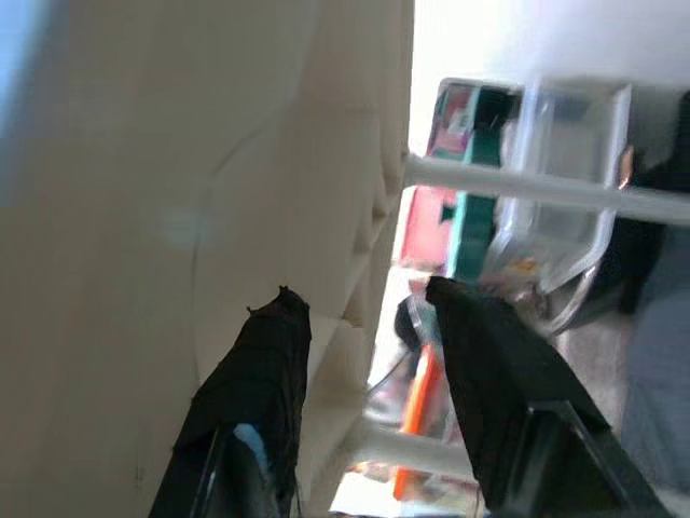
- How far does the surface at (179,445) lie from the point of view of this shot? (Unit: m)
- Approximately 0.062 m.
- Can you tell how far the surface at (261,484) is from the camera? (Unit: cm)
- That's 6.7 cm.
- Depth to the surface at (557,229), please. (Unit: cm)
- The depth is 81.8 cm.
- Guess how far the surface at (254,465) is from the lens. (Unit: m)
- It's about 0.066 m away.
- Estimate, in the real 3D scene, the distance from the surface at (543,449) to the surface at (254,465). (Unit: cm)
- approx 4.2 cm
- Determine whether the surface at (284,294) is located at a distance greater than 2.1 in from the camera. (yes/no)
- yes
